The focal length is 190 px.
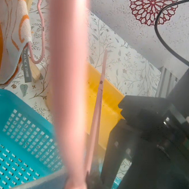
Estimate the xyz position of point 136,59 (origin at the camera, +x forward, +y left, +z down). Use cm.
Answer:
(75.8, -16.1, -13.3)

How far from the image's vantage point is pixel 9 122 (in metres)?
0.388

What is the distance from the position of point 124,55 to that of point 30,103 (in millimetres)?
416

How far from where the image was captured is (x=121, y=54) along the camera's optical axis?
72.7 centimetres

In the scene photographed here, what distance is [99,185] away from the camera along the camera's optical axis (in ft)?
0.284

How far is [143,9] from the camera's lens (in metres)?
0.726

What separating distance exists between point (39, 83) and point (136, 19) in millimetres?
486

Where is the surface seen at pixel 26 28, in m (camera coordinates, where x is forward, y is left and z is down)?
(0.306, 0.113, -0.101)

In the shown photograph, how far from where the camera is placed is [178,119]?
139mm

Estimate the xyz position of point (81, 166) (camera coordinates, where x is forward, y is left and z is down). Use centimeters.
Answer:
(8.1, 0.6, 2.7)

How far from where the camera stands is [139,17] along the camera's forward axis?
75.2cm

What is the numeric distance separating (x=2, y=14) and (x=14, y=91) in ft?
0.581

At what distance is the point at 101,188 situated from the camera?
0.280ft

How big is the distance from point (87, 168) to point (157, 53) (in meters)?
0.801

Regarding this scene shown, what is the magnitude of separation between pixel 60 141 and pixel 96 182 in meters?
0.024

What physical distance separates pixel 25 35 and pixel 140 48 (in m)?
0.618

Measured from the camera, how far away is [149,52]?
829 mm

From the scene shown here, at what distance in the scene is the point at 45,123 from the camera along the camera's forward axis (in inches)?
13.67
